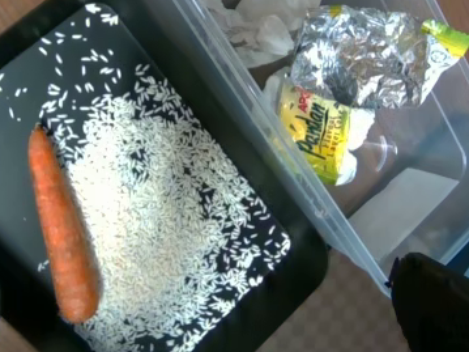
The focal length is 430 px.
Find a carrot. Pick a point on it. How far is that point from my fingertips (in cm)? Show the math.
Where the fingertips would meet: pixel (188, 278), depth ≈ 9.5 cm
Carrot: pixel (63, 229), depth ≈ 27.2 cm
Forward = object depth − fingertip depth = 27.2 − 9.5 = 17.7 cm
Right of the fingertips ≈ -8.2 cm
Down from the fingertips ≈ 3.2 cm
Total distance = √(forward² + right² + down²) = √(17.7² + (-8.2)² + 3.2²) = 19.8 cm
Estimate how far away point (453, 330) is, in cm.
7.5
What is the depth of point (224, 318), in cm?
33.4
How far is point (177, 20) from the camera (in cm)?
25.9
